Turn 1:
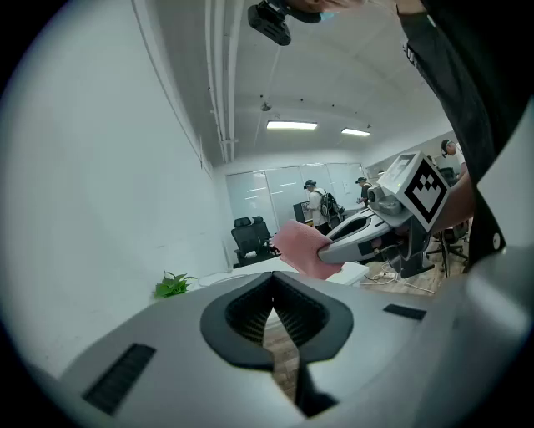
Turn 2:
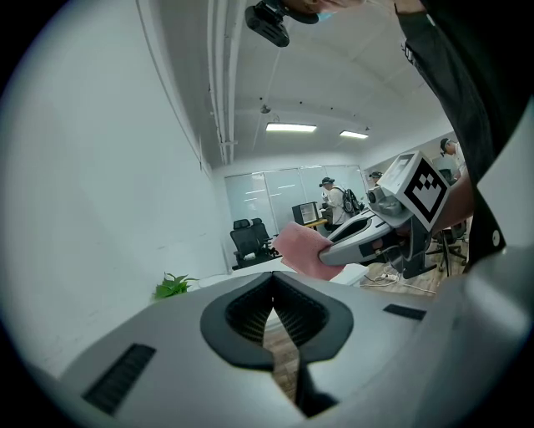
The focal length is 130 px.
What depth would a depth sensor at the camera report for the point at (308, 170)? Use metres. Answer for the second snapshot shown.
The camera is 3.72 m from the point at (308, 170).
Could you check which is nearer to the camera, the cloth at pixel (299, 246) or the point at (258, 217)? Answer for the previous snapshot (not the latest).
I'd say the cloth at pixel (299, 246).
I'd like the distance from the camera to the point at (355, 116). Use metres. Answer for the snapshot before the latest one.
About 3.04 m from the camera.
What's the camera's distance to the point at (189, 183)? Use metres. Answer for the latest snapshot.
1.13 m from the camera.
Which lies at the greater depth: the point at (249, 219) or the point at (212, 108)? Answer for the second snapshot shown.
It's the point at (249, 219).
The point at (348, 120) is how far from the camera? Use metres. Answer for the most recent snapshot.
Its depth is about 3.05 m.
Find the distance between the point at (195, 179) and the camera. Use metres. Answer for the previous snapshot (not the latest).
Estimated at 1.37 m.
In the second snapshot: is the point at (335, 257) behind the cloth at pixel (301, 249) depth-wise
No.
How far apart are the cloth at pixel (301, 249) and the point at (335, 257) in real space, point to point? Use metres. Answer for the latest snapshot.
~0.05 m
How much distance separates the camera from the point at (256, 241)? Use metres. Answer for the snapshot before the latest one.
It's 2.47 m away.
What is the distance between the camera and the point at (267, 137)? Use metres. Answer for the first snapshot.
I'd say 3.38 m.
